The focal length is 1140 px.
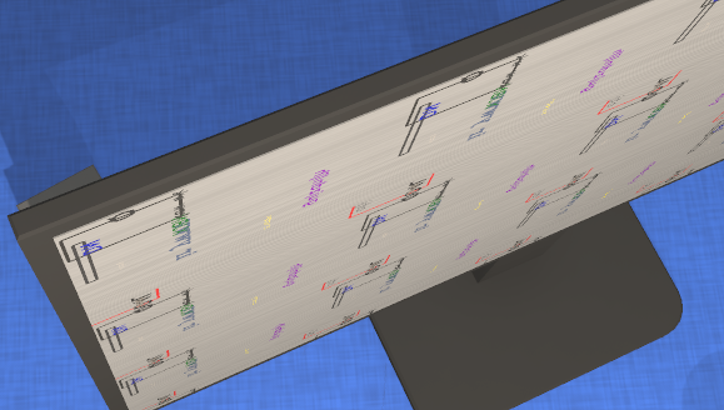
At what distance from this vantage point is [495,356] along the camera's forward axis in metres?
0.823

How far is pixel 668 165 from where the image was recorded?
669mm

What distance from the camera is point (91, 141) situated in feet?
2.775

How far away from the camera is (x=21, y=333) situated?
2.607ft

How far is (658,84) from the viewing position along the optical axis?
18.47 inches

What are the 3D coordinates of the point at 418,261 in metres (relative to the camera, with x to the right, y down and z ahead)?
(0.029, 0.029, 0.593)

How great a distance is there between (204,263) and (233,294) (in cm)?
6.7

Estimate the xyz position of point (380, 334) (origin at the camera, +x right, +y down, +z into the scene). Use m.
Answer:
(0.013, 0.092, 0.818)

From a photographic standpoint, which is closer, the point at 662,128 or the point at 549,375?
the point at 662,128

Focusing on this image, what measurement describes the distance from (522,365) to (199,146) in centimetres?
54.6

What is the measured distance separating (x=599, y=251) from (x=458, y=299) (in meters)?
0.115

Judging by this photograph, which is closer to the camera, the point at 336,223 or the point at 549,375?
the point at 336,223

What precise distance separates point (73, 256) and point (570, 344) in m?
0.558

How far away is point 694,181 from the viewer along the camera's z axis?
0.898 metres

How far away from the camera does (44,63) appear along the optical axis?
33.90 inches

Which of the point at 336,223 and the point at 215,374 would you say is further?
the point at 215,374

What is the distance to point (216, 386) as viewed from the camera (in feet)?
2.625
